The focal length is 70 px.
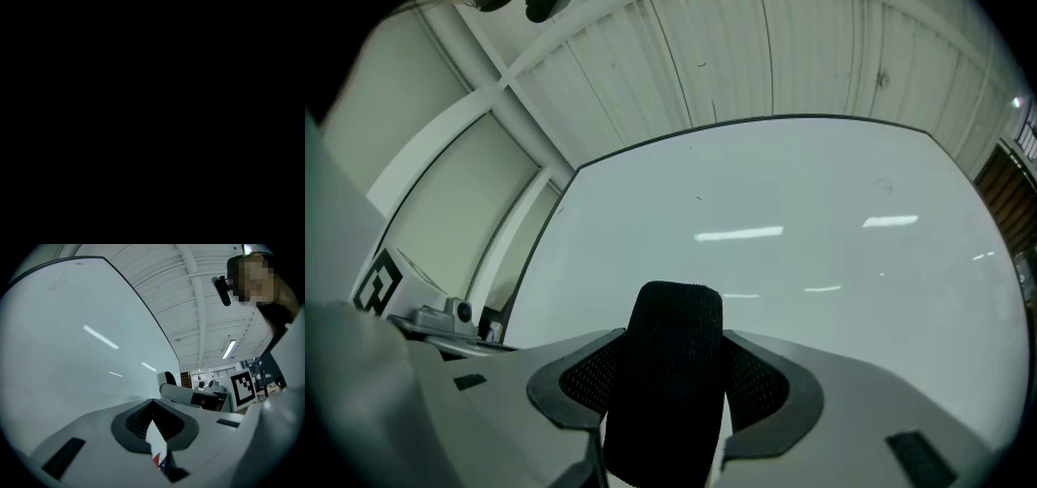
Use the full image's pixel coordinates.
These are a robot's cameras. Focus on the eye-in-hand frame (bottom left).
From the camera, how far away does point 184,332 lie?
169.0 centimetres

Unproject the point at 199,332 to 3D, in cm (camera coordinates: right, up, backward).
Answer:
(122.9, 86.0, -161.0)

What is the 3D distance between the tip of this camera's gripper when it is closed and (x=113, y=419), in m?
0.073

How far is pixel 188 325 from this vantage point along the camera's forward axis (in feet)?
4.904

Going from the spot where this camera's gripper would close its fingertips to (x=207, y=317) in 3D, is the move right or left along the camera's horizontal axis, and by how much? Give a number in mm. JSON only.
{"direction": "right", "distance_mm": 1220}

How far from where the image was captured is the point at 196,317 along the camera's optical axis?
4.154 feet

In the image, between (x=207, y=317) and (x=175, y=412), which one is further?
(x=207, y=317)

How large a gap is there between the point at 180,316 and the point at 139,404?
69.99 inches

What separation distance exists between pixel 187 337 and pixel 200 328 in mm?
431

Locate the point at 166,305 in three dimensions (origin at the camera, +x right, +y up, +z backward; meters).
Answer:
(0.259, 1.161, -1.162)

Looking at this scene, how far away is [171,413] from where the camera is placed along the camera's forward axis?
0.067 m

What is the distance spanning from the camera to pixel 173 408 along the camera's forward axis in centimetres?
7.4

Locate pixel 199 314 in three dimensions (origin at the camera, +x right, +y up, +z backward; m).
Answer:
(0.997, 1.086, -1.191)

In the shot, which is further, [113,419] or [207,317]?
[207,317]

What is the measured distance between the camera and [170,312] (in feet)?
4.167

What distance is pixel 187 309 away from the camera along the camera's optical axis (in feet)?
3.775

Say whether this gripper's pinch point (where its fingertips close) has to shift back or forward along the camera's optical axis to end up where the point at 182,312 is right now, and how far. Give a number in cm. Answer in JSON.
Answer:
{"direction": "forward", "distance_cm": 113.5}

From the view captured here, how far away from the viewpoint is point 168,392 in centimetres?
13.2

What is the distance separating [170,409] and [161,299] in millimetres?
1600

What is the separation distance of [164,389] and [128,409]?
83 millimetres

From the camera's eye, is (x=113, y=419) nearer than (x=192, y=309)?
Yes

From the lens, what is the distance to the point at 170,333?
178.0cm

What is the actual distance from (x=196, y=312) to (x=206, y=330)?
62.5 centimetres

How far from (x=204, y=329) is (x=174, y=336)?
82.8cm

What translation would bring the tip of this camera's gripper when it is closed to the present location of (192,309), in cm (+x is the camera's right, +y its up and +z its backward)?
(79.9, 119.5, -101.2)
